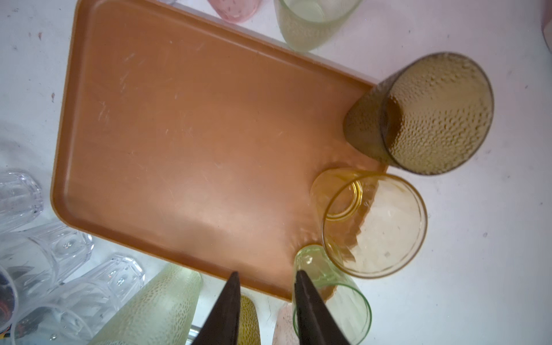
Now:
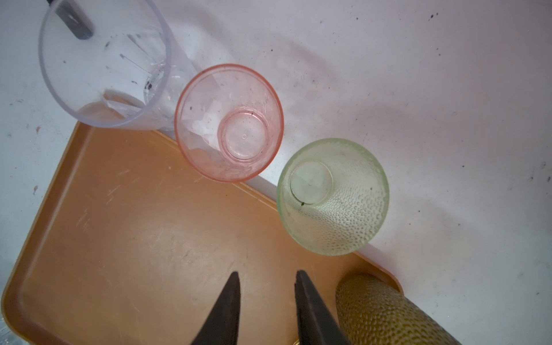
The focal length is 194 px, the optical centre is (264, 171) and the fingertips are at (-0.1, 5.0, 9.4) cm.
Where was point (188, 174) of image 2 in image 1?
[189, 44]
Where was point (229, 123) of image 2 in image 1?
out of view
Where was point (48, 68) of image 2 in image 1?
out of view
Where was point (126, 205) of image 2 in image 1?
[139, 89]
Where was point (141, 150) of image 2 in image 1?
[141, 30]
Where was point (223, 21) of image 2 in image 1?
out of view
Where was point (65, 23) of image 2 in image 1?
out of view
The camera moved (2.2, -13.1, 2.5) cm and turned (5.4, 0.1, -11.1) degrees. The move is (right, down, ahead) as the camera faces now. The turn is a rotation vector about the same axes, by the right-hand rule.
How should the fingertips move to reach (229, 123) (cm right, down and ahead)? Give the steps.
In image 1: out of view, so can't triangulate
Estimated depth ≈ 20.3 cm
Right of the camera ≈ -3.7 cm
Down from the camera ≈ -4.8 cm
From the fingertips = (right, down, depth) - fingertips = (-3.7, -4.8, 20.3) - (-0.1, 5.0, 9.4) = (-3.6, -9.8, 10.9) cm
Between the fingers? no
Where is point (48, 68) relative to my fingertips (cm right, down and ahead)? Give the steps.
In image 1: out of view, so can't triangulate
Estimated depth ≈ 12.1 cm
Right of the camera ≈ -13.5 cm
Down from the camera ≈ -6.1 cm
From the fingertips = (right, down, depth) - fingertips = (-13.5, -6.1, 12.1) - (-0.1, 5.0, 9.4) = (-13.4, -11.1, 2.7) cm
Between the fingers? no
